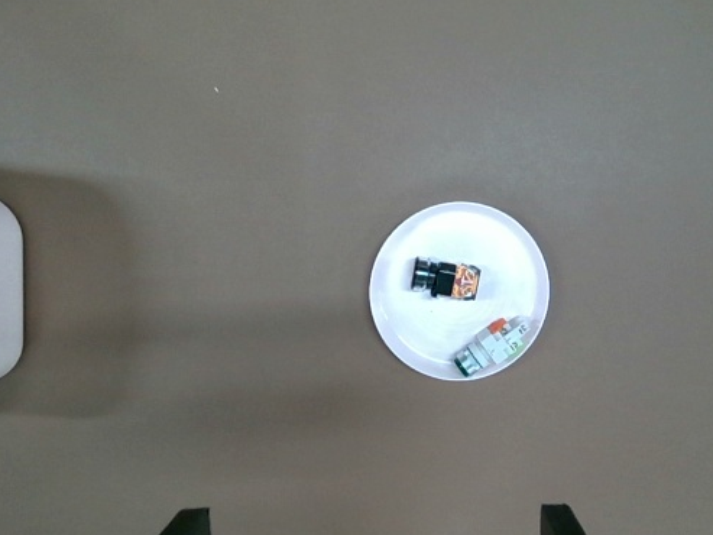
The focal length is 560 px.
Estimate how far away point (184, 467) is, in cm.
61.7
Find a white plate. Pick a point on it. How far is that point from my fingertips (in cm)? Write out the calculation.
Where the fingertips would meet: at (375, 516), depth ≈ 16.4 cm
White plate: at (424, 328), depth ≈ 59.3 cm
Ahead = object depth - fingertip depth = 59.3 - 16.4 = 42.9 cm
Right of the fingertips ≈ 2.3 cm
Down from the fingertips ≈ -4.3 cm
Total distance = √(ahead² + right² + down²) = √(42.9² + 2.3² + (-4.3)²) = 43.2 cm
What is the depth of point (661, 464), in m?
0.62
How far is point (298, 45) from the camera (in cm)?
55.3
